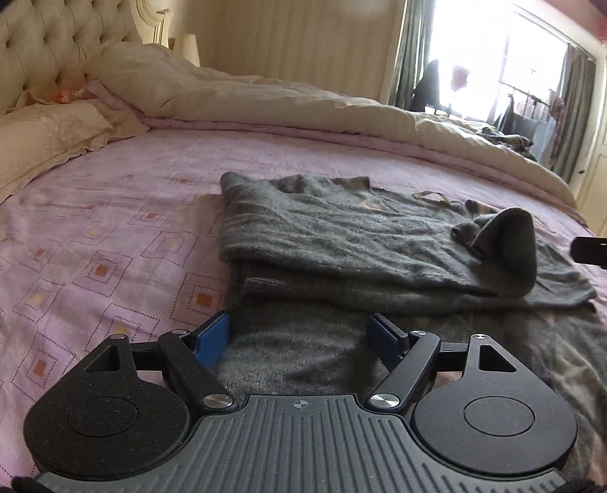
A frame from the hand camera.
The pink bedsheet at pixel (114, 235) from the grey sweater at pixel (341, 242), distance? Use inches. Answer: Around 7in, point to point.
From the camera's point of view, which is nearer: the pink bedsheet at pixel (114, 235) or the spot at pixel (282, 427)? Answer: Going with the spot at pixel (282, 427).
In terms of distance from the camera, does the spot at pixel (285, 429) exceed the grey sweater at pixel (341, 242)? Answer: No
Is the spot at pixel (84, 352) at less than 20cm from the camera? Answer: Yes
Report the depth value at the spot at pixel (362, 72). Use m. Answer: Its depth is about 1.72m.
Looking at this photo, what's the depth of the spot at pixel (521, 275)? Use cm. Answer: 19cm from the camera.
